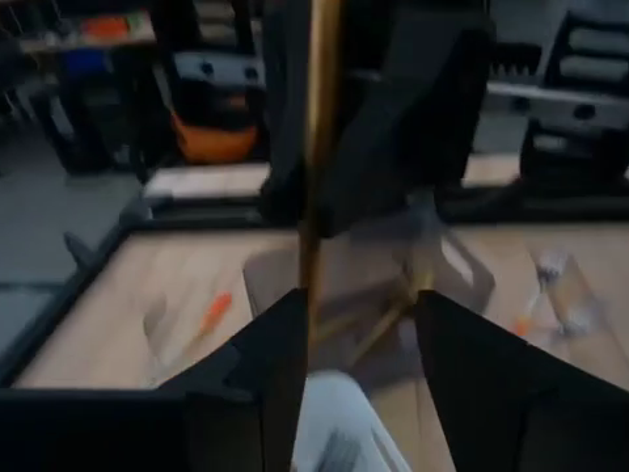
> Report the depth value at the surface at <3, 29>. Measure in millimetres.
Maybe 3140 mm.
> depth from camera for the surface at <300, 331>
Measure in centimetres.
The surface at <300, 331> sits about 8.3 cm away.
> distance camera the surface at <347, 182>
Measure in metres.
Approximately 0.101 m.
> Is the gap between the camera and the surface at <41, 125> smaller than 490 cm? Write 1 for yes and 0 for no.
1
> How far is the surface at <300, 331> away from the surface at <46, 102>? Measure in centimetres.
Estimated: 307.4 cm.
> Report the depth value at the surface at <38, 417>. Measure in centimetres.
It's 3.5 cm away.
